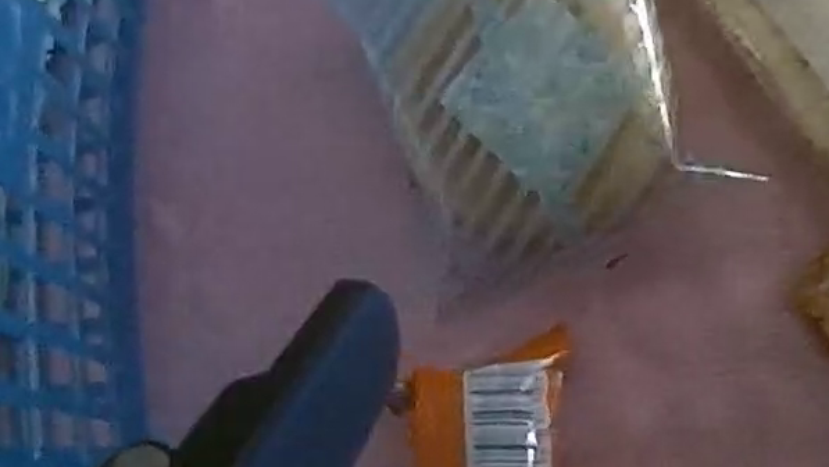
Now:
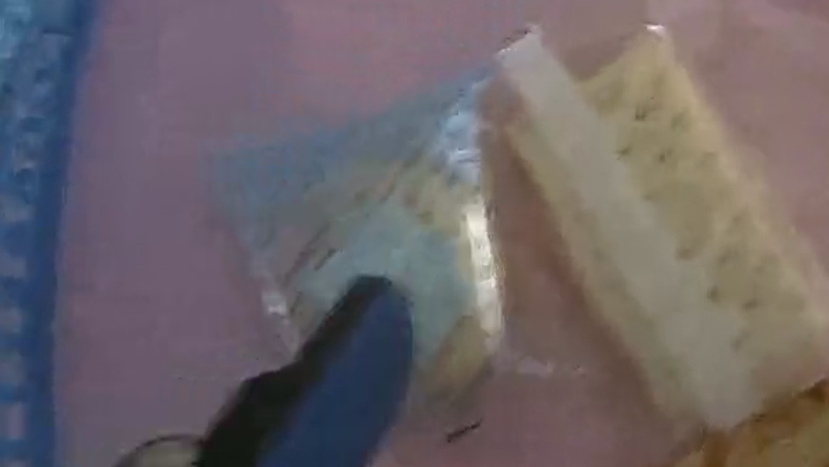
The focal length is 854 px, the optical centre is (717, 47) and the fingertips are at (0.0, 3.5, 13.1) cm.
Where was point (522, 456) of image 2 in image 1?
[695, 266]
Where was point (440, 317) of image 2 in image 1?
[600, 117]
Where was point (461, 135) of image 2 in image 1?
out of view
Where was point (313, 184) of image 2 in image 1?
out of view
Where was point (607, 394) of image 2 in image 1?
[787, 185]
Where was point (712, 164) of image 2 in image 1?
out of view
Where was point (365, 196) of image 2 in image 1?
out of view
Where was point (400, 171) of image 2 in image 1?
out of view
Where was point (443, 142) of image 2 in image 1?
out of view
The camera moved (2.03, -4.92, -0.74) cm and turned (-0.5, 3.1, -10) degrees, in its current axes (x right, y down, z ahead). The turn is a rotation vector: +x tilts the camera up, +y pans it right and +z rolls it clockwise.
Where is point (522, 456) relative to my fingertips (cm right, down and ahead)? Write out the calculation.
Same point in image 1: (695, 266)
Lens distortion: too large to triangulate
Depth: about 15.7 cm
Right of the camera: about -4.0 cm
Down from the camera: about 8.4 cm
Offset = (right, down, depth) - fingertips = (-4.0, 8.4, 15.7) - (0.0, 3.5, 13.1) = (-4.0, 4.9, 2.6) cm
Between the fingers? no
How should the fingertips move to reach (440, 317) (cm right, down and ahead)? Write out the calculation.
Same point in image 1: (600, 117)
Lens distortion: too large to triangulate
Depth: about 15.3 cm
Right of the camera: about -5.3 cm
Down from the camera: about 5.2 cm
Offset = (right, down, depth) - fingertips = (-5.3, 5.2, 15.3) - (0.0, 3.5, 13.1) = (-5.3, 1.7, 2.2) cm
Between the fingers? no
